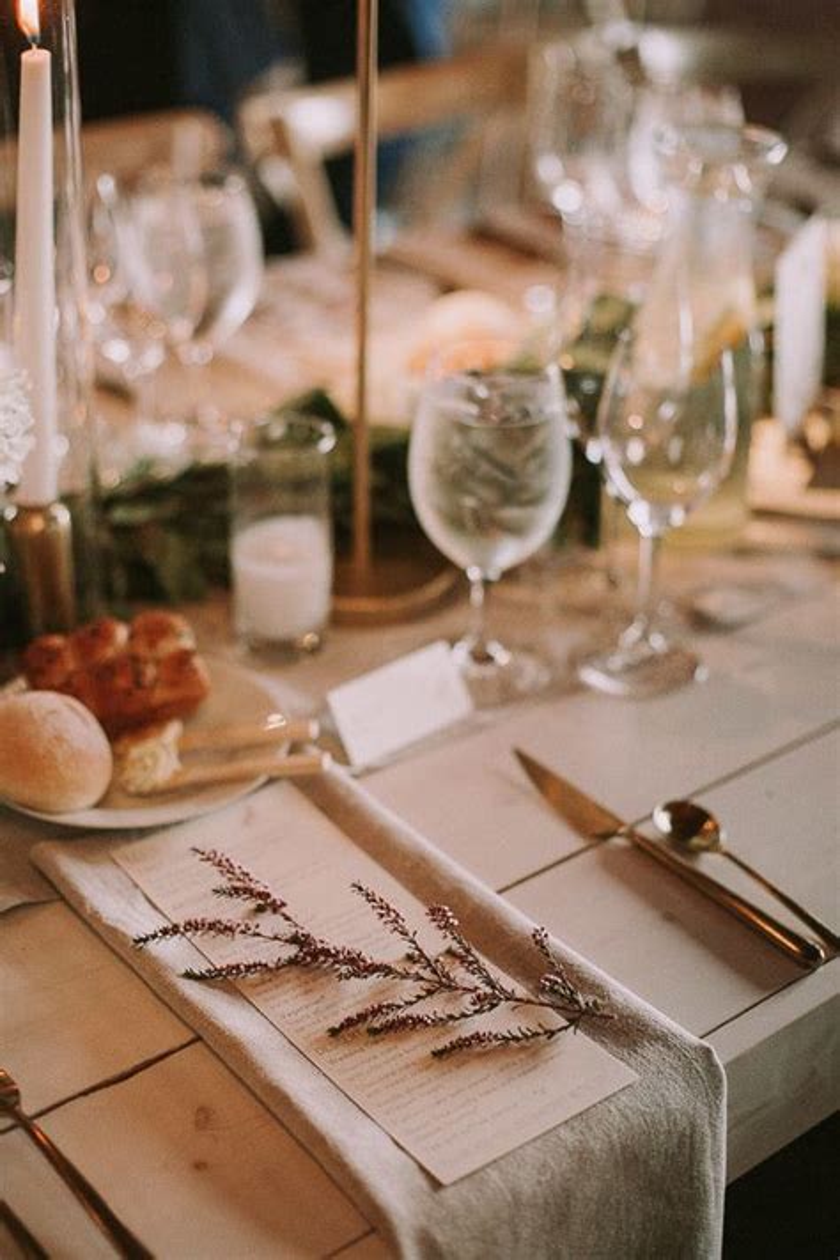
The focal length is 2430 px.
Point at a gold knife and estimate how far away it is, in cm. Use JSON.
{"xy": [667, 858], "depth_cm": 106.2}
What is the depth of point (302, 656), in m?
1.241
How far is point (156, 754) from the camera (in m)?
1.082
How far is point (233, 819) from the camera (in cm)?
107.9
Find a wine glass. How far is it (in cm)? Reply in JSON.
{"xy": [660, 491], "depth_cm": 119.9}
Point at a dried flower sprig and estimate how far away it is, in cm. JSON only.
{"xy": [408, 970], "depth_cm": 97.8}
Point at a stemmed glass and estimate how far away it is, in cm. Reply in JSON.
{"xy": [491, 488], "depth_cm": 115.6}
